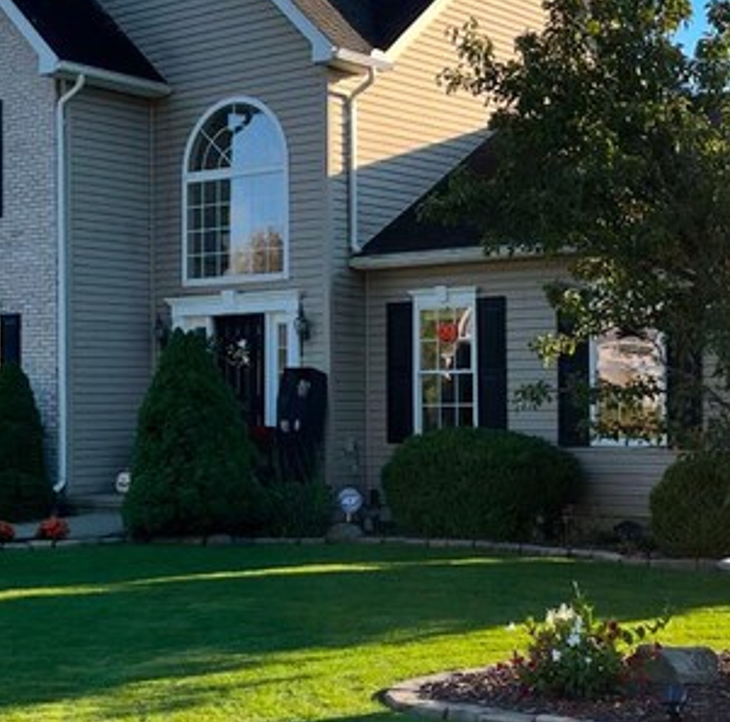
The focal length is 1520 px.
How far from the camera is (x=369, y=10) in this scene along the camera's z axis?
21.0m

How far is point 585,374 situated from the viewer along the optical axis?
57.8 feet

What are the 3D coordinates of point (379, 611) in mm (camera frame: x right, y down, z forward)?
(103, 1876, 11473)

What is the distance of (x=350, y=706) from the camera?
816cm

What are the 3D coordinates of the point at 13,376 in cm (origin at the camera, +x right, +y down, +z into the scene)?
(-461, 21, 1968)

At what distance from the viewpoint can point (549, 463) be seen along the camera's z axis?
17022mm

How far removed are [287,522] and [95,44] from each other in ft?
24.2

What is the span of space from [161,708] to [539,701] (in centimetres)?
200

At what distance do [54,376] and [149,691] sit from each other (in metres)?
11.9

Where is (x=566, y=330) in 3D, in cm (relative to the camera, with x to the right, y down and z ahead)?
(200, -31, 1547)

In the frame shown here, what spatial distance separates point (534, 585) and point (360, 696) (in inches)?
191

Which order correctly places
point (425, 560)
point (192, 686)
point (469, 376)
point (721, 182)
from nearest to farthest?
1. point (192, 686)
2. point (721, 182)
3. point (425, 560)
4. point (469, 376)

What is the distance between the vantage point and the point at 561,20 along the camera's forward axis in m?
12.2

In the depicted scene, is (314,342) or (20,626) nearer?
(20,626)

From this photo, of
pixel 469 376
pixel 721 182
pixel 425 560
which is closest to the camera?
pixel 721 182

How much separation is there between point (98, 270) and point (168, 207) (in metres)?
1.41

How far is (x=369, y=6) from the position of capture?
2119 cm

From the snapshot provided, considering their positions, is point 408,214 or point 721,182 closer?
point 721,182

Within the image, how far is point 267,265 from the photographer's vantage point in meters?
20.1

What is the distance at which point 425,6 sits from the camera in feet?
67.5

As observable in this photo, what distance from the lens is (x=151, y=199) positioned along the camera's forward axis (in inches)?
833

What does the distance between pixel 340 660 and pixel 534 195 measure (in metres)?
4.15

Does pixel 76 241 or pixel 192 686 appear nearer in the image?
pixel 192 686
